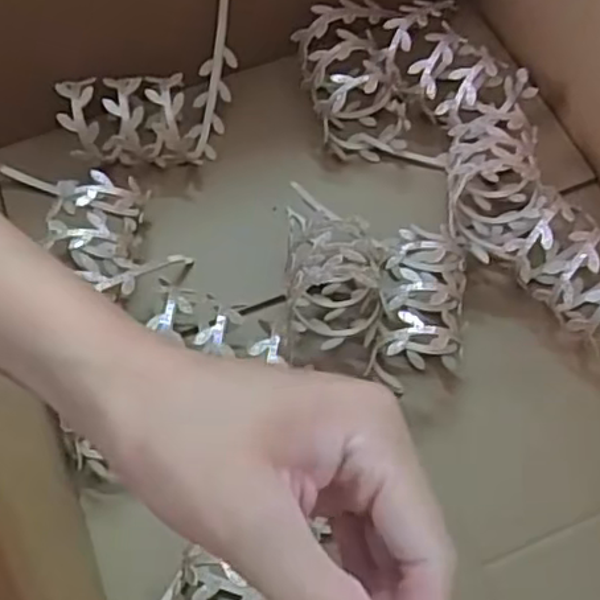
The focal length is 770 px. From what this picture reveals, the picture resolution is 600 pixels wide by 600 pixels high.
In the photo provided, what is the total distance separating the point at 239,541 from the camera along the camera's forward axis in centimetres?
18.7

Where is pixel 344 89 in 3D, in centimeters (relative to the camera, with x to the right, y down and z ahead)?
(3.8, -18.0, 65.2)

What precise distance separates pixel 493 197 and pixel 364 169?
119mm

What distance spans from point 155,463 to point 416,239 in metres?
0.415

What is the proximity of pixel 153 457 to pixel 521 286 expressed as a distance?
484 millimetres

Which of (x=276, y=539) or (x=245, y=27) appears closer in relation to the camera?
(x=276, y=539)

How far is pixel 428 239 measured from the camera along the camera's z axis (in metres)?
0.586

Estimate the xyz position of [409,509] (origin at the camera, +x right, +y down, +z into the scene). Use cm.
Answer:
(2.8, 5.3, 19.6)

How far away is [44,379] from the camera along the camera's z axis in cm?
23.0

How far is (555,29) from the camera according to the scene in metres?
0.717

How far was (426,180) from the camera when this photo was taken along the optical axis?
676 millimetres

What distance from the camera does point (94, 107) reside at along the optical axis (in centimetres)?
66.5

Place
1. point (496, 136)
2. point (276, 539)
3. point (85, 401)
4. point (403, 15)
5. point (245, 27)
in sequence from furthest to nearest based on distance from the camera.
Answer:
point (245, 27)
point (403, 15)
point (496, 136)
point (85, 401)
point (276, 539)

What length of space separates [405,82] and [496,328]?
0.239 meters

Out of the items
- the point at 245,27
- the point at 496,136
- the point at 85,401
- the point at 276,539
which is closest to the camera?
the point at 276,539

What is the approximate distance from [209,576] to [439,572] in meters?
0.326

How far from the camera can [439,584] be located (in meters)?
0.195

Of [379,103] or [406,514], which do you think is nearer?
[406,514]

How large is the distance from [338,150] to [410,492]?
537 millimetres

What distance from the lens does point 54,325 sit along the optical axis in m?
0.227

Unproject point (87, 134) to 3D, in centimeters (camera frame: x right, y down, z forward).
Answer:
(-17.9, -14.0, 65.1)

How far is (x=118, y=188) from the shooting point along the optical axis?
61.5cm

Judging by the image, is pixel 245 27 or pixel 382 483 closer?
pixel 382 483
